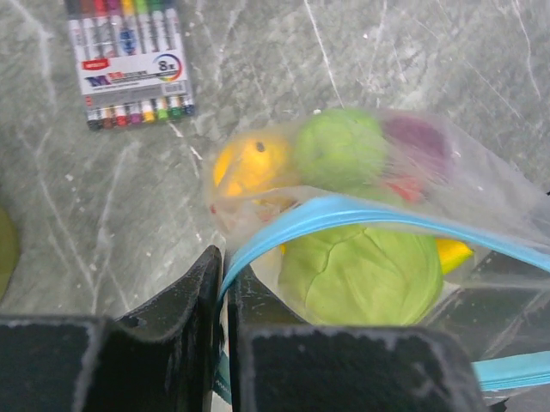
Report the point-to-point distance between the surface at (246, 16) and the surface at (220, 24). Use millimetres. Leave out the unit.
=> 27
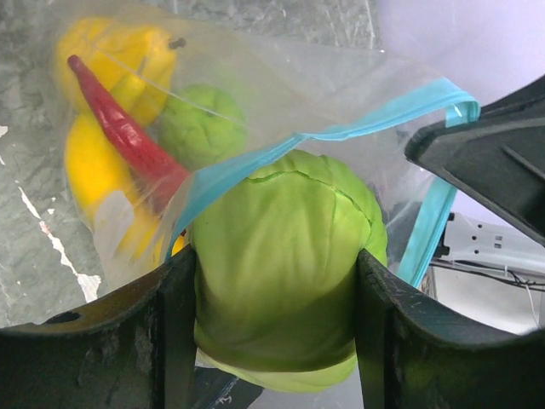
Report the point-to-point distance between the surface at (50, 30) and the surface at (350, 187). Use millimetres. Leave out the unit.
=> 252
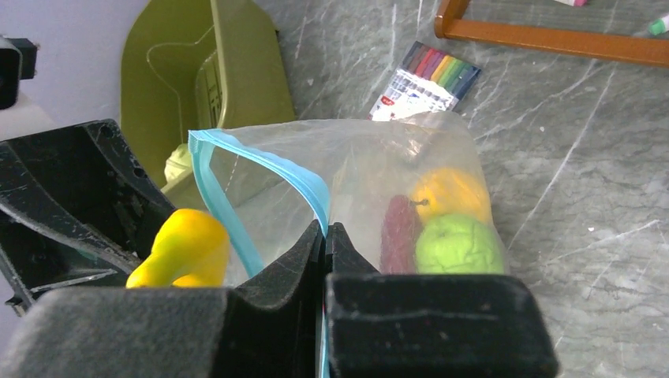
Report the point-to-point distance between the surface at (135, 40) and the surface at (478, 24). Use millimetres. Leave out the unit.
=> 597
